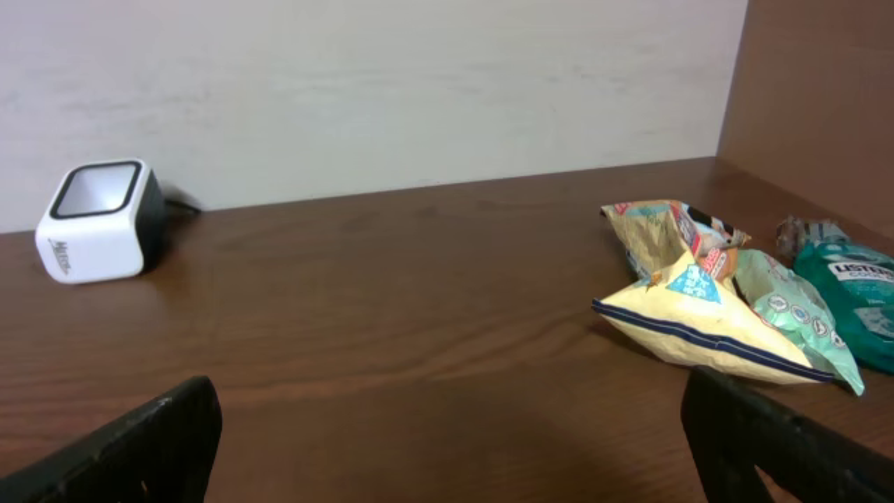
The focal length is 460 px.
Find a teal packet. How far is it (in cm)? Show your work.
Position in the image: (784, 299)
Endpoints: (738, 256), (857, 366)
Apparent size = sqrt((857 - 738)**2 + (366 - 256)**2) = 162 px
Physical size ~ 11.5 cm
Distance from the camera = focal length * physical size / apparent size = 460 * 11.5 / 162 = 32.7 cm
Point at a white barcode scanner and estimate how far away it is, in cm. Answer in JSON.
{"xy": [101, 228], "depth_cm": 41.5}
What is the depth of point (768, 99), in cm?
56.2
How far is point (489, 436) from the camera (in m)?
0.278
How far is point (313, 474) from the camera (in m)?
0.261
